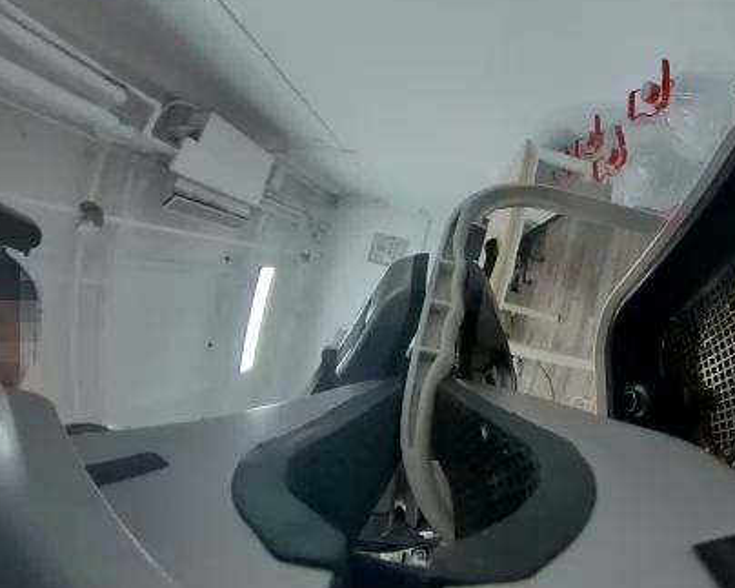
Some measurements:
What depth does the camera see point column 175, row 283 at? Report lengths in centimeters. approx. 248.8cm
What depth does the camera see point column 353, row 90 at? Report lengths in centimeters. approx. 121.5cm
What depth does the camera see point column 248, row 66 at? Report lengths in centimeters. approx. 118.8cm
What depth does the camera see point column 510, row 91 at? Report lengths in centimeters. approx. 84.5cm
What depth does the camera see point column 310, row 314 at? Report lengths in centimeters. approx. 408.5cm
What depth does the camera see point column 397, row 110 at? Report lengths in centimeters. approx. 129.0cm
